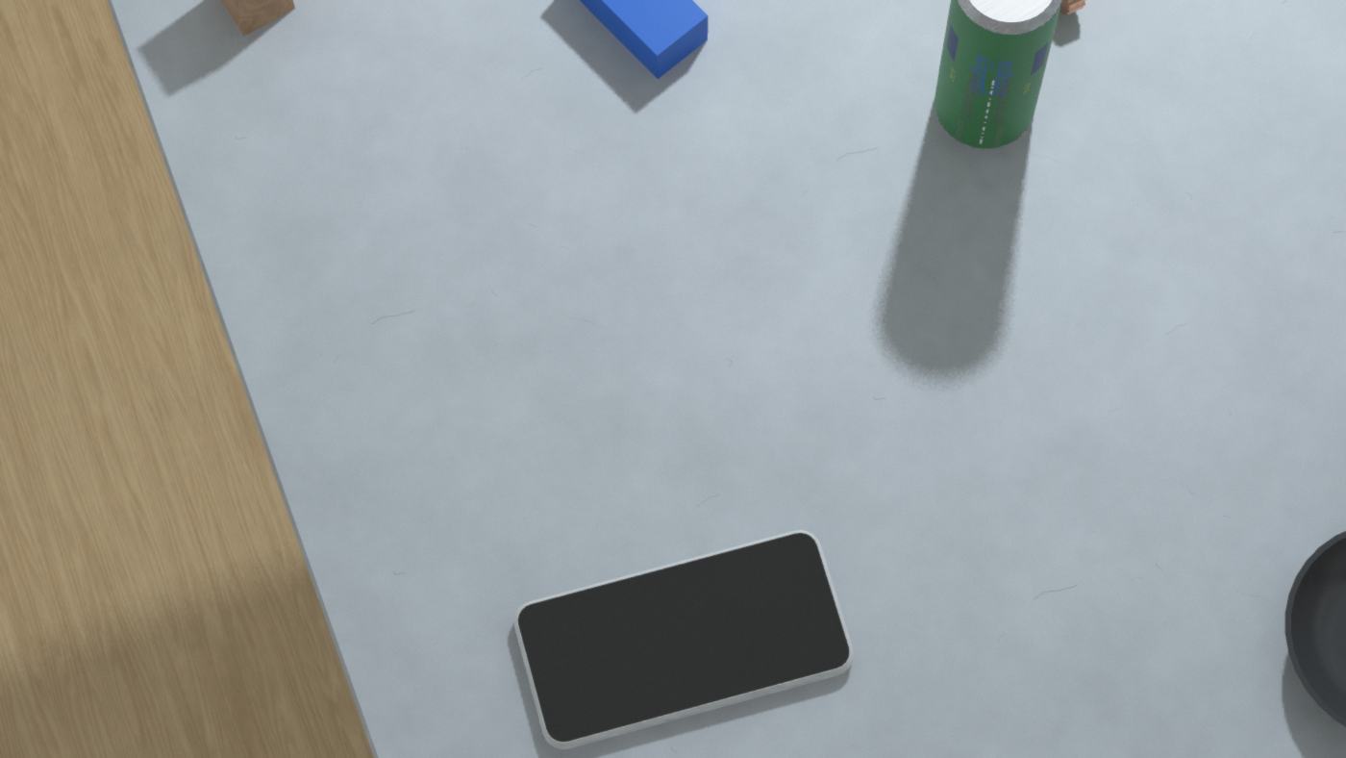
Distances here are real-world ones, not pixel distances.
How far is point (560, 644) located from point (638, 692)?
45 millimetres

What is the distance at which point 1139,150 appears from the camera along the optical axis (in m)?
1.498

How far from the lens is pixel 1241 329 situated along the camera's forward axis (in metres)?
1.460

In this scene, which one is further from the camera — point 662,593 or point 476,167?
point 476,167

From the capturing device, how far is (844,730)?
1.385 metres

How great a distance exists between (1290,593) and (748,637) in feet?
0.865

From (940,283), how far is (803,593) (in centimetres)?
18.5

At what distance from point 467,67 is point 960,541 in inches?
14.39

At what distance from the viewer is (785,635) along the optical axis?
1394 mm

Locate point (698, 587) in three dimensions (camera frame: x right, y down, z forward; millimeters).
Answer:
(13, 102, 1403)

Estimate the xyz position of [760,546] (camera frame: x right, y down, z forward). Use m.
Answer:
(0.043, 0.083, 1.411)

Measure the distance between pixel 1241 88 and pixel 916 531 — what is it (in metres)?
0.304

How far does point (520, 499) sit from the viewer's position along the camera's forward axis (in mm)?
1430

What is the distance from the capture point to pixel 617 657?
4.563 ft

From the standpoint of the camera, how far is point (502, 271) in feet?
4.840

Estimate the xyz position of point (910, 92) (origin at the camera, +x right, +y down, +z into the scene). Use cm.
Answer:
(12.6, -15.1, 151.1)

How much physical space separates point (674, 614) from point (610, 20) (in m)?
0.327

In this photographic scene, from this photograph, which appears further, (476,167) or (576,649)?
(476,167)

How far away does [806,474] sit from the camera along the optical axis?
1.433 meters

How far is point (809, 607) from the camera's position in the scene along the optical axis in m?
1.399
